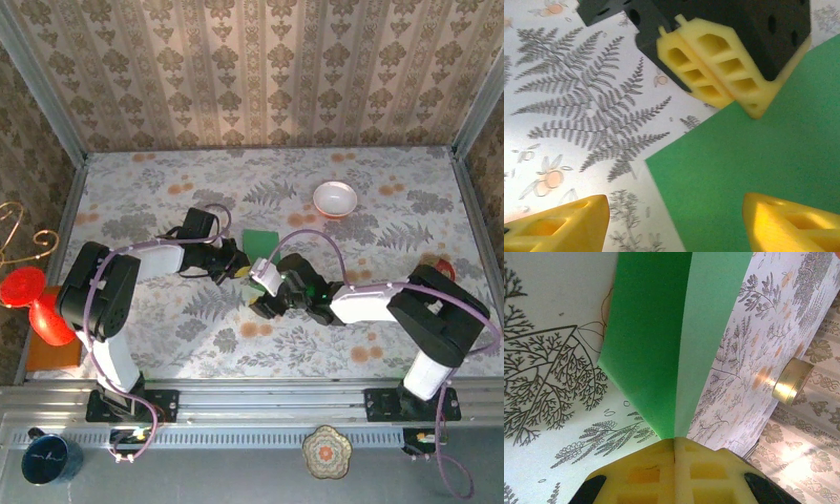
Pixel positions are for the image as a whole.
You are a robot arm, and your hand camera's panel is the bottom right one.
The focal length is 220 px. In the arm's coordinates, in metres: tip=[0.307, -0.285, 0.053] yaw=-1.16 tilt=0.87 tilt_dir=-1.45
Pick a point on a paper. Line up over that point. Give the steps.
Paper: pixel (658, 328)
Where the gripper would land: (621, 407)
Gap right in the image ≈ 0.011 m
Gap up in the image ≈ 0.048 m
Image right, in the arm's axes = (cos(yaw), sin(yaw)) = (cos(-1.16), sin(-1.16)) = (0.399, -0.917)
Image up, in the arm's axes = (-sin(yaw), cos(yaw)) = (0.917, 0.399)
Move = gap right · image right + gap up · image up = 0.011 · (0.399, -0.917) + 0.048 · (0.917, 0.399) = (0.048, 0.009) m
Goal = tip + move = (0.307, -0.285) + (0.048, 0.009) = (0.355, -0.276) m
Length of the move = √(0.048² + 0.009²) = 0.049 m
Lined up before moving (within 0.02 m)? 0.049 ≥ 0.02, so no
